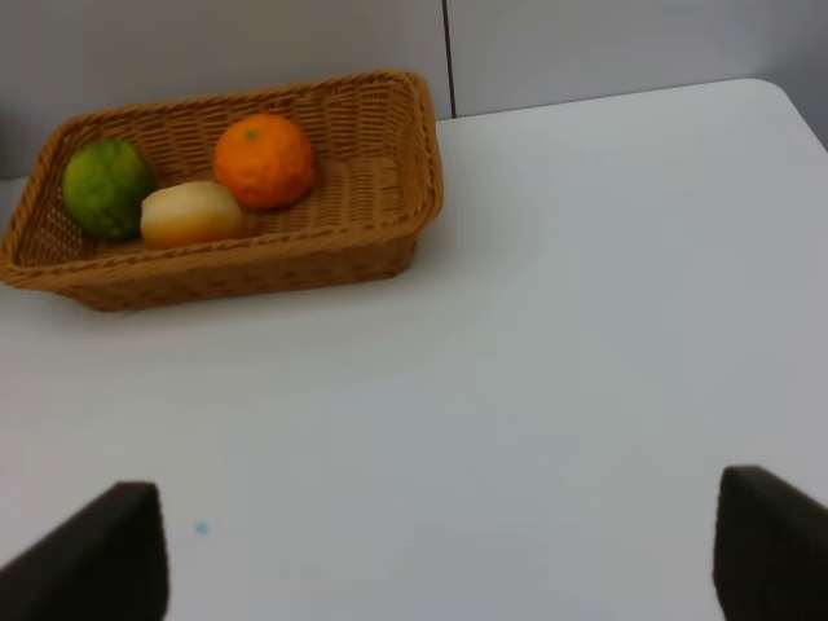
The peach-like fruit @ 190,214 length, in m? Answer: It comes to about 0.063 metres.
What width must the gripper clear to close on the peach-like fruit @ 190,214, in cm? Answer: I'd estimate 4.1 centimetres.
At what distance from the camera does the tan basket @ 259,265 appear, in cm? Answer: The camera is 50.9 centimetres from the tan basket @ 259,265.
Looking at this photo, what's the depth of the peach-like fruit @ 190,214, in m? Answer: 0.505 metres or so.
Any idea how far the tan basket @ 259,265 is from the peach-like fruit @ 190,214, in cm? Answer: 5.4 centimetres
